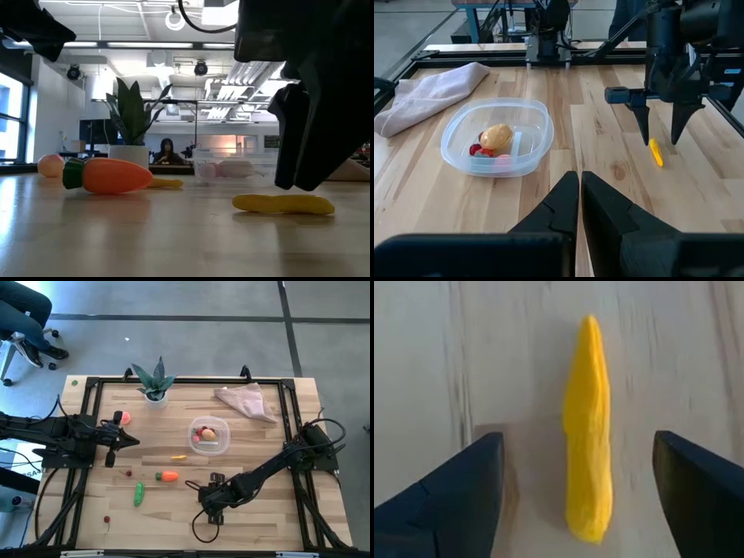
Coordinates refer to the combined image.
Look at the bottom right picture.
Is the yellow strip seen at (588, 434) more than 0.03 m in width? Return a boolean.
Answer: false
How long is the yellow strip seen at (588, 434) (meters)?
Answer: 0.068 m
